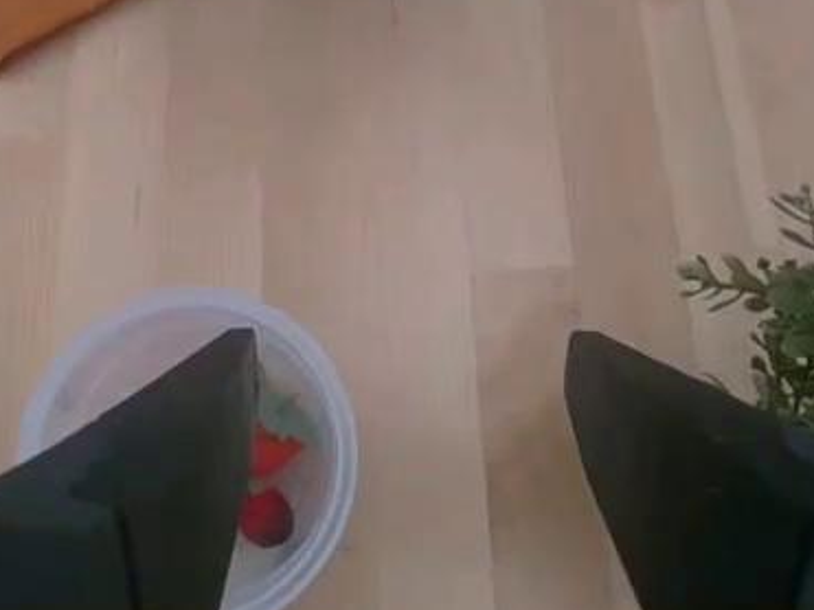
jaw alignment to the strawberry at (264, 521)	Left by 3.9 centimetres, down by 13.7 centimetres
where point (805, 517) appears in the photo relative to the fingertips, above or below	Below
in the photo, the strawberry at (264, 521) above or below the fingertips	Below
